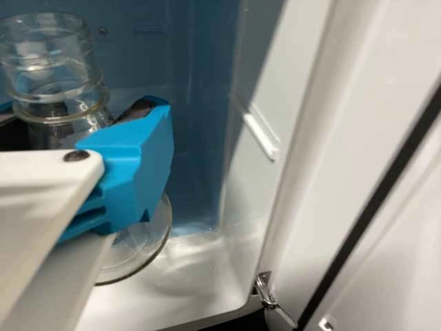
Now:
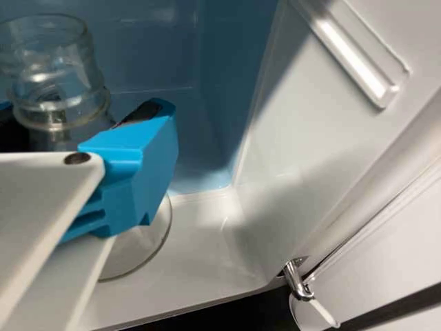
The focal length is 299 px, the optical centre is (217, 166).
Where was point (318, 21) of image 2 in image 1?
[245, 115]
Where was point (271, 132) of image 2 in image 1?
[235, 181]
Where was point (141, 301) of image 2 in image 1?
[146, 320]
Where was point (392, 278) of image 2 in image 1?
[311, 271]
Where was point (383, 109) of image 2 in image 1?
[274, 160]
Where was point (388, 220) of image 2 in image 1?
[298, 228]
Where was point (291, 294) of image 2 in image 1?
[265, 310]
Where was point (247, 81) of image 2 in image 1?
[219, 148]
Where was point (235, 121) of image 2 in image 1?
[215, 175]
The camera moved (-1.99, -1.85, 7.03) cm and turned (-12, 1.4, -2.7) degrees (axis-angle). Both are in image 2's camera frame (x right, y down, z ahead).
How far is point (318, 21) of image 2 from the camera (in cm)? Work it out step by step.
Same point in image 1: (245, 115)
Lens distortion: small
Without the rotation = (245, 115) rotated by (12, -1.4, 2.7) degrees = (243, 49)
Parallax in x = 243 - 318 = -75 px
Pixels from centre = 243 - 217 = 26 px
Depth = (focal length × move right - pixels from centre × move ahead) / parallax = (299 × (-1.99) - 26 × 7.03) / (-75) = (-595.01 - 182.78) / (-75) = -777.79 / (-75) = 10.4 cm
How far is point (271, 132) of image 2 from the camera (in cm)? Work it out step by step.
Same point in image 1: (235, 181)
Lens distortion: small
Without the rotation = (235, 181) rotated by (12, -1.4, 2.7) degrees = (229, 119)
Parallax in x = 229 - 271 = -42 px
Pixels from centre = 229 - 217 = 12 px
Depth = (focal length × move right - pixels from centre × move ahead) / parallax = (299 × (-1.99) - 12 × 7.03) / (-42) = (-595.01 - 84.36) / (-42) = -679.37 / (-42) = 16.2 cm
